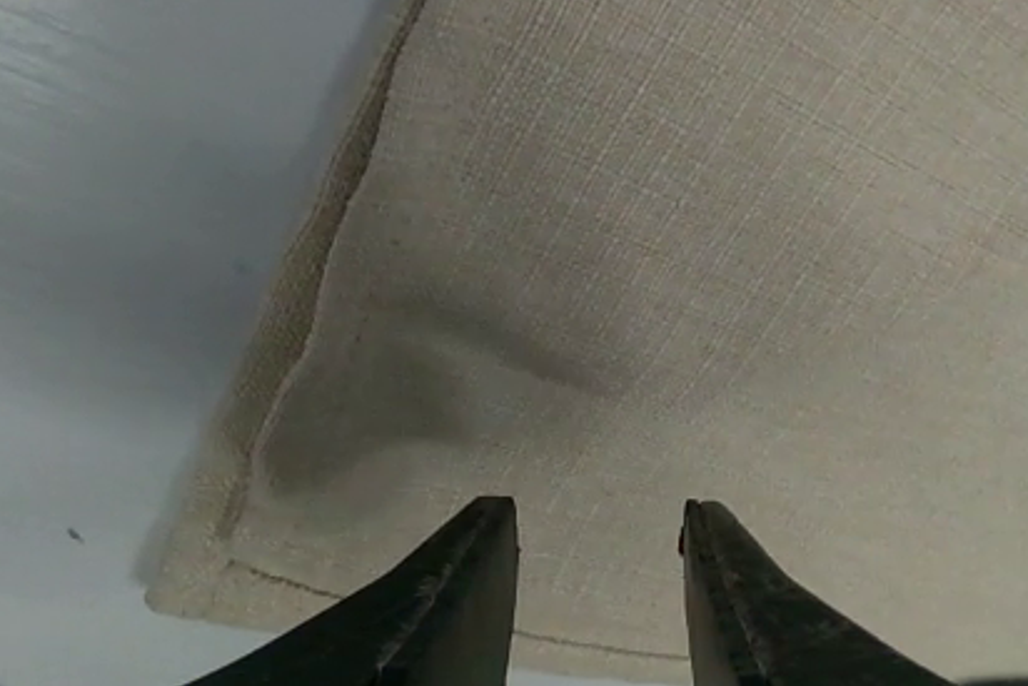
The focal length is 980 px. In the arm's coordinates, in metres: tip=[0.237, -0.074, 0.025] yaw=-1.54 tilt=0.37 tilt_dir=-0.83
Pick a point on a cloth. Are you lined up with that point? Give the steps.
Cloth: pixel (909, 178)
Going straight down, the gripper lands at: (568, 439)
Gap right in the image ≈ 0.056 m
Gap up in the image ≈ 0.040 m
Image right, in the arm's axes = (cos(yaw), sin(yaw)) = (cos(-1.54), sin(-1.54)) = (0.031, -1.000)
Image up, in the arm's axes = (-sin(yaw), cos(yaw)) = (1.000, 0.031)
Move = gap right * image right + gap up * image up = 0.056 * (0.031, -1.000) + 0.040 * (1.000, 0.031) = (0.042, -0.055) m
Goal = tip + move = (0.237, -0.074) + (0.042, -0.055) = (0.279, -0.129) m
Length of the move = sqrt(0.042^2 + (-0.055)^2) = 0.069 m
Lined up (within 0.02 m)? 0.069 >= 0.02, so no
